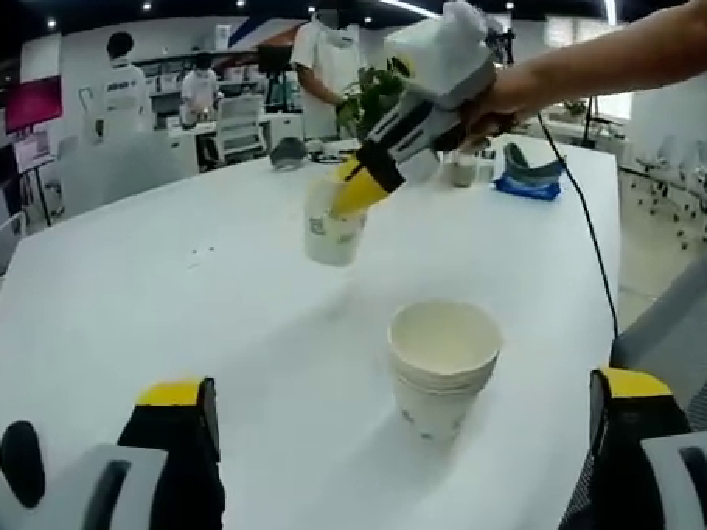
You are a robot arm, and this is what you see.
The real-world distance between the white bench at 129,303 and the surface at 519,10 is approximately 6503 millimetres.
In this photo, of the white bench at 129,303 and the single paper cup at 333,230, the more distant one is the white bench.
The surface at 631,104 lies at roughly 3139 millimetres from the camera.
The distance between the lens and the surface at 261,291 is 444 millimetres.
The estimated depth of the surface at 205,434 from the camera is 79 millimetres.
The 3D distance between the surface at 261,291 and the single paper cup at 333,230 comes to 183 millimetres.
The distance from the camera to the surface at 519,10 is 3904 millimetres.
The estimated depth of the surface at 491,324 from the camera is 205 millimetres.
